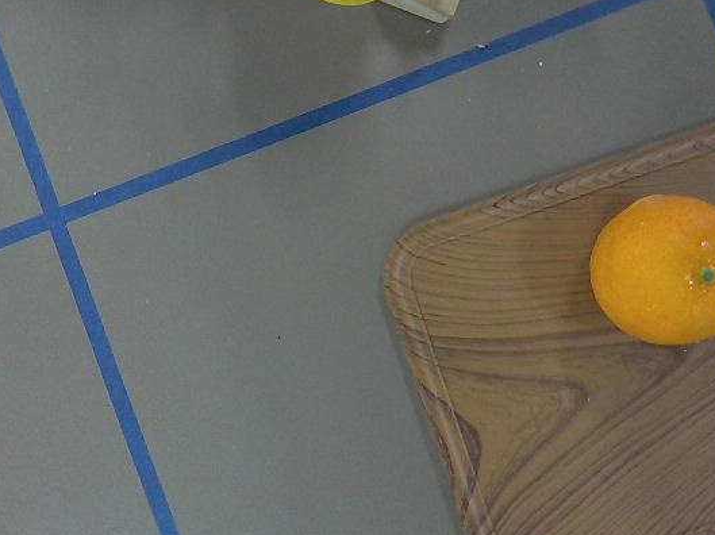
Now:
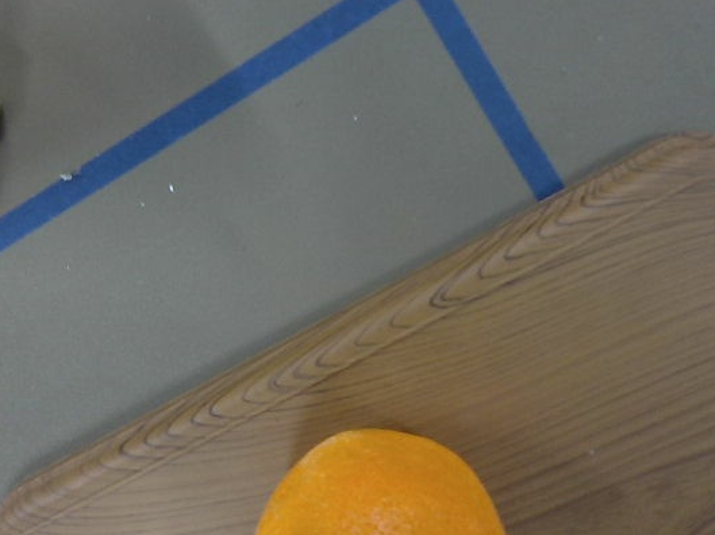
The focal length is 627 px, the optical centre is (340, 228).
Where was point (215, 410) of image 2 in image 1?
[559, 189]
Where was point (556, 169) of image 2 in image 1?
out of view
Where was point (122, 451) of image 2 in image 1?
[496, 206]
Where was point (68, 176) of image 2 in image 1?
[481, 45]
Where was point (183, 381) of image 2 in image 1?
[526, 178]
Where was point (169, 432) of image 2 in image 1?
[528, 198]
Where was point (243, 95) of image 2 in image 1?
[592, 19]
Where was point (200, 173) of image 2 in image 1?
[559, 58]
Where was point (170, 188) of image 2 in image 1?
[540, 64]
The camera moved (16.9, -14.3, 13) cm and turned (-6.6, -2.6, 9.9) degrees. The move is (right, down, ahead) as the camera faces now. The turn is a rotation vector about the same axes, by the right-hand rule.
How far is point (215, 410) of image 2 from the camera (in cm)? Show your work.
In image 1: (559, 189)
Lens distortion: small
Without the rotation = (559, 189) rotated by (6.6, 2.6, -9.9) degrees = (579, 74)
Shift in x = 579 - 215 = 364 px
Pixels from centre = 579 - 340 = 239 px
Depth = (focal length * move right - pixels from centre * move ahead) / shift = (627 * 16.9 - 239 * 13) / 364 = (10596.3 - 3107) / 364 = 7489.3 / 364 = 20.6 cm
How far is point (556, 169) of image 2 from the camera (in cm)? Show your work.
In image 1: out of view, so can't triangulate
Estimated depth ~ 20.8 cm
